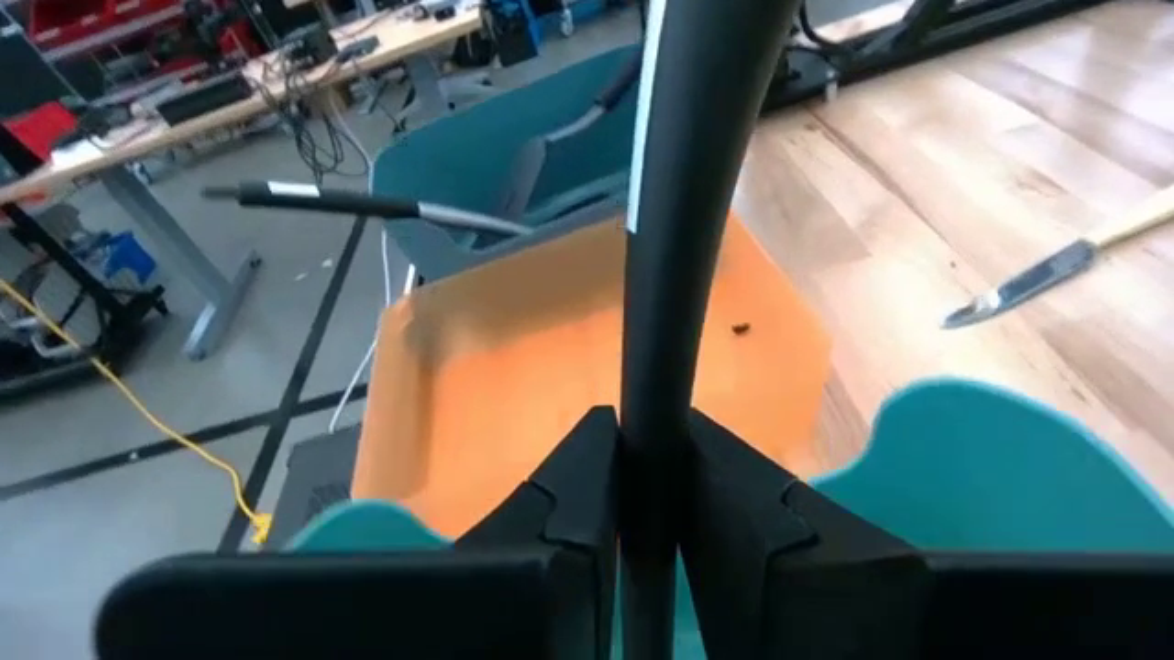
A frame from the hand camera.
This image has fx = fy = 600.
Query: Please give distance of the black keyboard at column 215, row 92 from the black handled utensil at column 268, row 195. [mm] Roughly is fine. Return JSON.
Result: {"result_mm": 1824}
